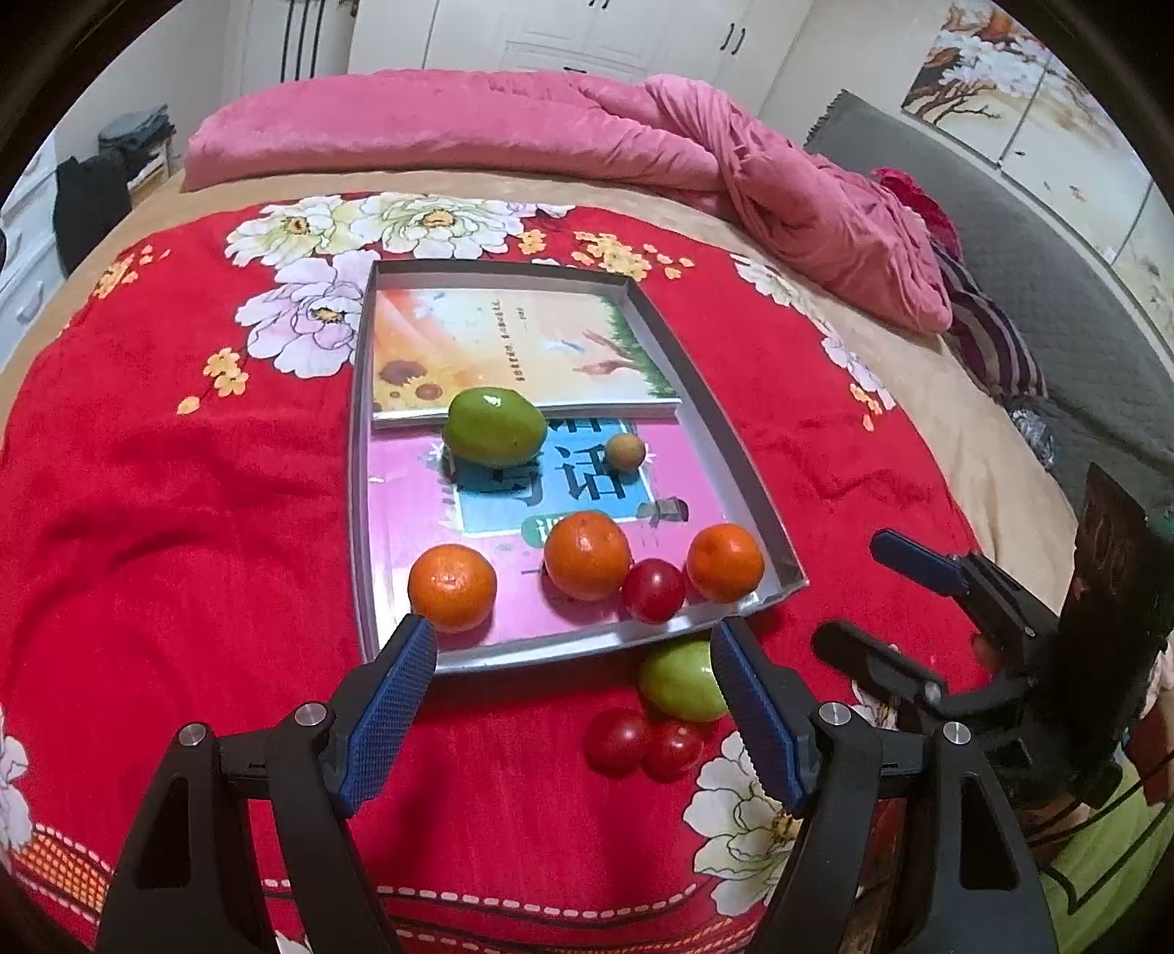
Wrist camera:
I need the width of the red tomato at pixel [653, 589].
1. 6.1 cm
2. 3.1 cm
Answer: 2.
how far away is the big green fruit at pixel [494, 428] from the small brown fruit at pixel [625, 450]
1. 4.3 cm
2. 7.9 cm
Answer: 2.
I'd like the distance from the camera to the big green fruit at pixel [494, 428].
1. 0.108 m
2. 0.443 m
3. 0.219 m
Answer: 3.
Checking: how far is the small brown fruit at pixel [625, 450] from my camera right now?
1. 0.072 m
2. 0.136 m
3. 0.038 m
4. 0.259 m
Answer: 4.
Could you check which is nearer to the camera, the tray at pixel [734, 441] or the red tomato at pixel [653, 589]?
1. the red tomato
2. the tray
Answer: 1.
